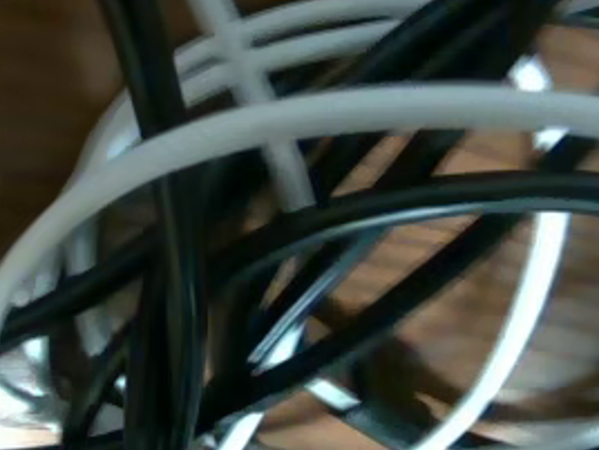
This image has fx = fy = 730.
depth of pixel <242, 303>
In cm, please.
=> About 9.5cm.
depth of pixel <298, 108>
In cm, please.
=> About 7.9cm.
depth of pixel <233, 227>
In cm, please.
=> About 9.7cm.
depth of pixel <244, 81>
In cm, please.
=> About 8.9cm.
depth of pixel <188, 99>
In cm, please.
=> About 8.9cm.
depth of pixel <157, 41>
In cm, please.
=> About 7.9cm.
